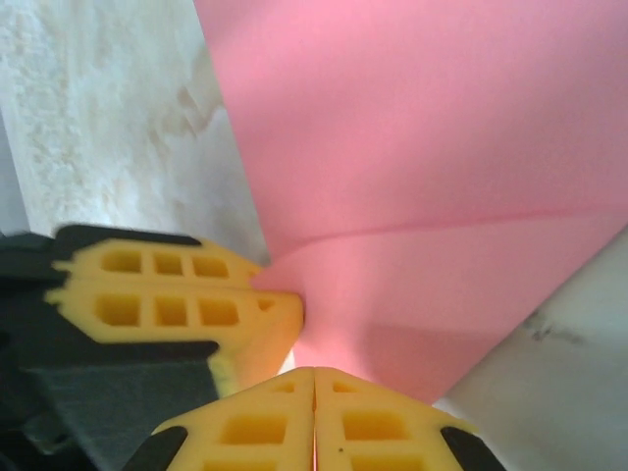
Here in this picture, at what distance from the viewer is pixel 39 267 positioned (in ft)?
0.29

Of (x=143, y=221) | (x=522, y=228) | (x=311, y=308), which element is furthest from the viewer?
(x=143, y=221)

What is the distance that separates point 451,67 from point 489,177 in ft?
0.07

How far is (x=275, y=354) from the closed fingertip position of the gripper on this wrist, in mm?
17

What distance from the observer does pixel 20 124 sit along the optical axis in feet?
1.36

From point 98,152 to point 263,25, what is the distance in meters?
0.18

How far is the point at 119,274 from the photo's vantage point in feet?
0.31

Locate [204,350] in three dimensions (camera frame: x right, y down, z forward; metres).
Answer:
(-0.024, 0.024, 0.083)

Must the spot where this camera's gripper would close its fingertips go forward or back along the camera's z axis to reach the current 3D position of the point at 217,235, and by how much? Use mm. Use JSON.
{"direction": "forward", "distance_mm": 60}

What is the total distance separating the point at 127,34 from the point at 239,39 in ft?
0.31

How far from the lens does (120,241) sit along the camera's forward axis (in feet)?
0.34

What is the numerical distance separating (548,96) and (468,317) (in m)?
0.04

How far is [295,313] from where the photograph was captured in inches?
4.40

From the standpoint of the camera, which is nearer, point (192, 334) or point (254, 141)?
point (192, 334)

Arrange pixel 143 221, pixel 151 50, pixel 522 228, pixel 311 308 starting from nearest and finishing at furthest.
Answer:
1. pixel 522 228
2. pixel 311 308
3. pixel 151 50
4. pixel 143 221

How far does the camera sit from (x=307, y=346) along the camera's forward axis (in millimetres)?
123

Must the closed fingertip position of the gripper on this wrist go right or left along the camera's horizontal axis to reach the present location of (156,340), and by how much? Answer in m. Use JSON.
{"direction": "left", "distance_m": 0.034}

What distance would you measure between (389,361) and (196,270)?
0.191ft

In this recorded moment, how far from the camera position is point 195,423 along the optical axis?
0.07m

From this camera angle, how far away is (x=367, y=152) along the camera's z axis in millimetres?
94

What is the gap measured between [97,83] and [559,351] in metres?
0.25

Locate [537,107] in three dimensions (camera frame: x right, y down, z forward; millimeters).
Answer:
(39, -23, 66)

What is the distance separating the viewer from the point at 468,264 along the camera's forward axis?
0.08 meters

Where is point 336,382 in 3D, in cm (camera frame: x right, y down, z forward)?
(0.5, 3.0, 8.1)

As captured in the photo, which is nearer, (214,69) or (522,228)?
(522,228)

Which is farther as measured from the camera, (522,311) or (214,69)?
(214,69)

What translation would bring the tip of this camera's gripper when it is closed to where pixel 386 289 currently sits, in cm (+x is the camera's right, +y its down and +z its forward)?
(1.7, -2.3, 0.3)
